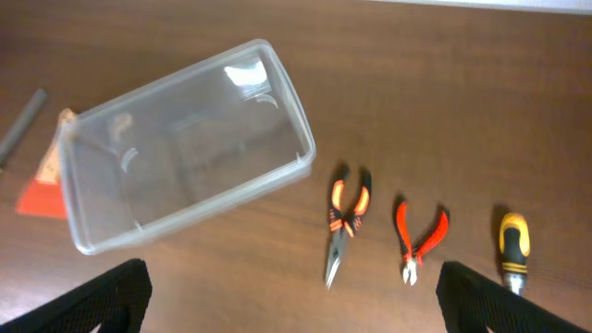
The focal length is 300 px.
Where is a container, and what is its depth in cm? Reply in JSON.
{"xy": [196, 142], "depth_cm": 48.9}
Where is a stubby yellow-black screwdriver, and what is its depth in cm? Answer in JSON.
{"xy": [514, 240], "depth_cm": 37.0}
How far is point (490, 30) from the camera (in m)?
0.483
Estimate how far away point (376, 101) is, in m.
0.473
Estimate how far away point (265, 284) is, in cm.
41.6
